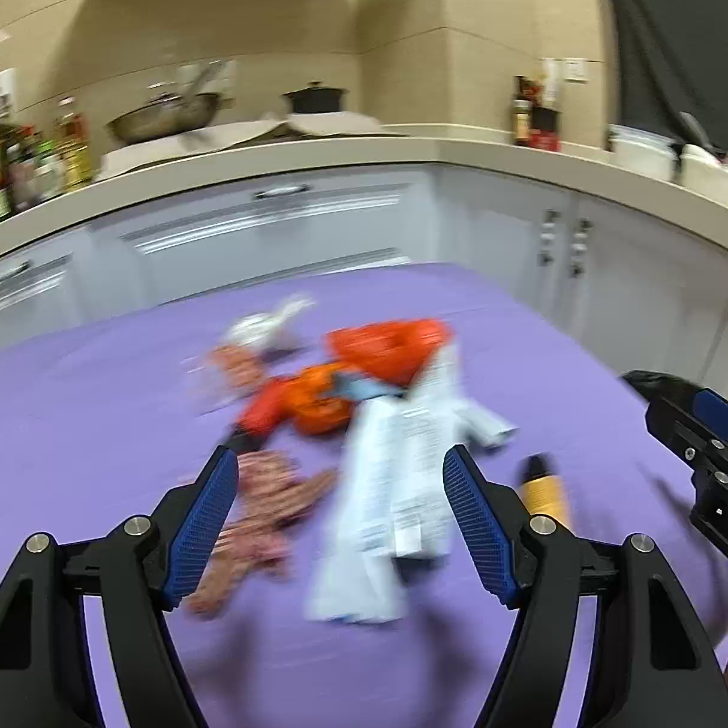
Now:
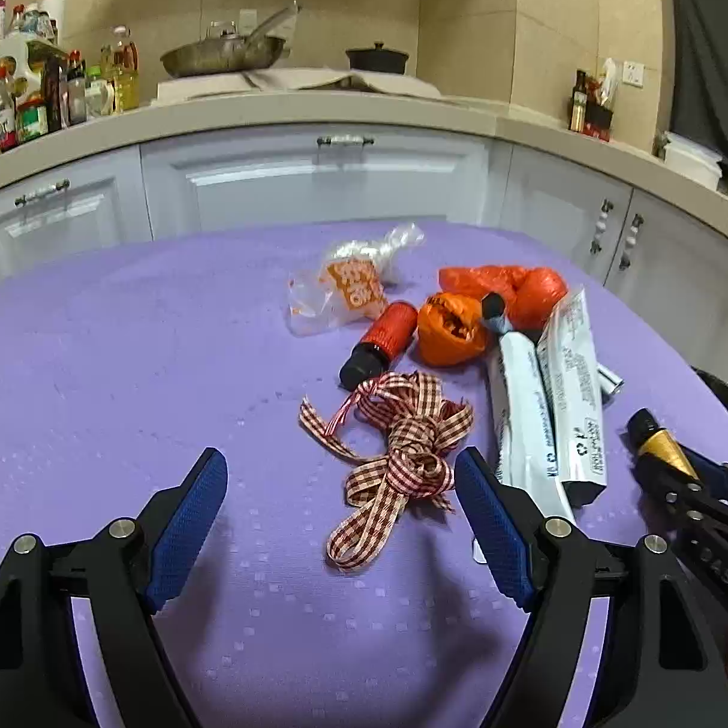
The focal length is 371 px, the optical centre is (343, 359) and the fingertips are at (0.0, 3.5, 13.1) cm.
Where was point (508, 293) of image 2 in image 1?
[384, 353]
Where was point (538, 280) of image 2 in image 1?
[415, 335]
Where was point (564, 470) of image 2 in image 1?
[390, 542]
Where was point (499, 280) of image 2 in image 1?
[375, 341]
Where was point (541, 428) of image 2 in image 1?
[374, 500]
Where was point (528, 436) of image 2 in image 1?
[357, 509]
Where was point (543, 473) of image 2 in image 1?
[359, 548]
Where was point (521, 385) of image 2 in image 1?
[364, 456]
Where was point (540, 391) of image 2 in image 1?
[385, 460]
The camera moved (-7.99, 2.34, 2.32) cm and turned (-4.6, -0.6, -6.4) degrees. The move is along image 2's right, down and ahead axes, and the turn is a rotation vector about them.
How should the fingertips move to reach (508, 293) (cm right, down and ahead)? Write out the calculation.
In image 1: (384, 353)
Lens distortion: too large to triangulate
Depth ≈ 23.7 cm
Right of the camera ≈ 11.4 cm
Down from the camera ≈ -4.6 cm
From the fingertips = (right, down, depth) − fingertips = (11.4, -4.6, 23.7) − (0.0, 3.5, 13.1) = (11.4, -8.1, 10.6) cm
Would the fingertips close on that exact spot? no
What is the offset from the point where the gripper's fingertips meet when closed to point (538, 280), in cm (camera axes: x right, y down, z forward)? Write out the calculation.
In image 1: (415, 335)
Lens distortion: too large to triangulate
Depth ≈ 23.0 cm
Right of the camera ≈ 13.6 cm
Down from the camera ≈ -5.5 cm
From the fingertips = (right, down, depth) − fingertips = (13.6, -5.5, 23.0) − (0.0, 3.5, 13.1) = (13.6, -9.0, 9.9) cm
Would the fingertips close on that exact spot? no
